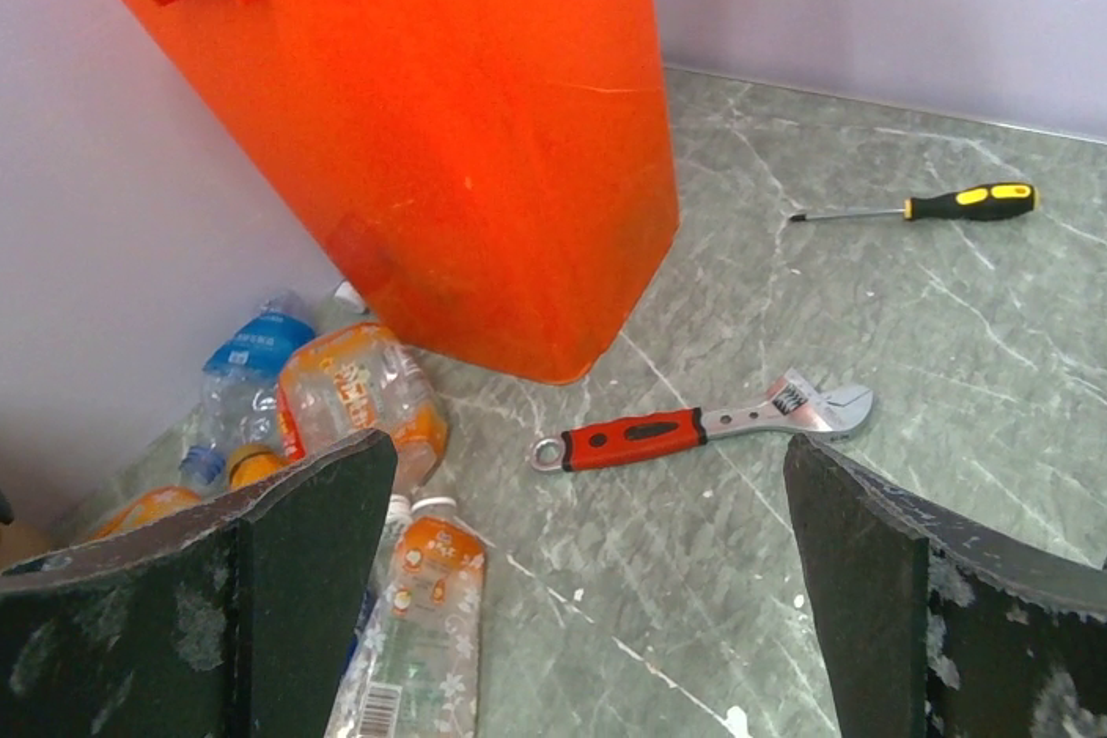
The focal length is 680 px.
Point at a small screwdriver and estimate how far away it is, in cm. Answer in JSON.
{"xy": [997, 202], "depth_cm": 56.1}
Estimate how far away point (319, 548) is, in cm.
11.2
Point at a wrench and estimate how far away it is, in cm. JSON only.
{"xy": [628, 439], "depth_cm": 50.4}
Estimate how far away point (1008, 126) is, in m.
0.655
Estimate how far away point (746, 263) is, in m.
0.614
